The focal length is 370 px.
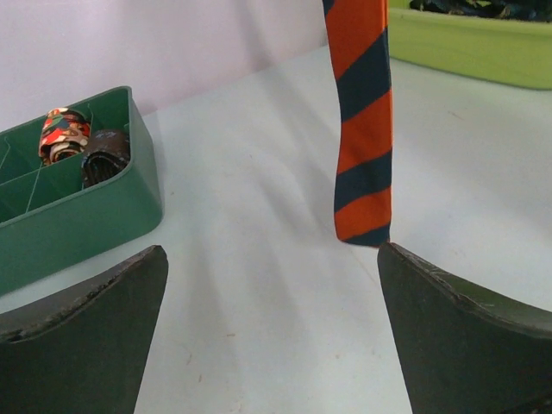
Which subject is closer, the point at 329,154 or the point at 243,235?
the point at 243,235

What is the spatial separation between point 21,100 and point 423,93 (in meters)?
0.59

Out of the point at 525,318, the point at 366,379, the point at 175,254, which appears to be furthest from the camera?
the point at 175,254

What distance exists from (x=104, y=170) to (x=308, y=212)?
0.684 ft

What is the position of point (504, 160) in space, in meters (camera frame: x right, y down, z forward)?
(0.215, -0.043, 0.348)

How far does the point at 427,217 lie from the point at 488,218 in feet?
0.16

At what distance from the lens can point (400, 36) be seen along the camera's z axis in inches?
19.49

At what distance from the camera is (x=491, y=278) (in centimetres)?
27.0

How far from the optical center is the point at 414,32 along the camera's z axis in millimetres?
471

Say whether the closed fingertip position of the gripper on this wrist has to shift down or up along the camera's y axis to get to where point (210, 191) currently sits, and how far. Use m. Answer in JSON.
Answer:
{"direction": "up", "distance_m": 0.035}

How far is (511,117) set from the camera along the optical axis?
389 mm

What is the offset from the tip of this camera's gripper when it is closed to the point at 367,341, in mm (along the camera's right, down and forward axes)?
(67, 76, 111)

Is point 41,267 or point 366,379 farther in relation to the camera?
point 41,267

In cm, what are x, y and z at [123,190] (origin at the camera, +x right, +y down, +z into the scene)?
(-14.5, -1.6, 35.1)

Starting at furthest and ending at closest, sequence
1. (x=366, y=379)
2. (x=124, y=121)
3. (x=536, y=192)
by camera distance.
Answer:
(x=124, y=121), (x=536, y=192), (x=366, y=379)

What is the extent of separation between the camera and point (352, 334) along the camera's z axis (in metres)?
0.27

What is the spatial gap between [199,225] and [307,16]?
0.43 m

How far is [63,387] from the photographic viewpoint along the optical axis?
0.08m

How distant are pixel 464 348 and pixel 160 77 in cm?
62.7

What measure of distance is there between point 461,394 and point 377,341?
18.3 cm

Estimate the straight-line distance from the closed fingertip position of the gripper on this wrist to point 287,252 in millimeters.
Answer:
188

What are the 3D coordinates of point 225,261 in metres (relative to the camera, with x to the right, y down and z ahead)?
(-0.047, 0.051, 0.346)

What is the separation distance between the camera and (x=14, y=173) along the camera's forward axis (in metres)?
0.48

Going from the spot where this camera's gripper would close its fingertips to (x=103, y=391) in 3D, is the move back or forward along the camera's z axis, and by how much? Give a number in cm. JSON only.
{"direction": "back", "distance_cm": 5.5}

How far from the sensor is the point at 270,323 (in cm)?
28.9

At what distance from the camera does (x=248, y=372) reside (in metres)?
0.27

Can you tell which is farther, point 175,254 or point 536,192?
point 175,254
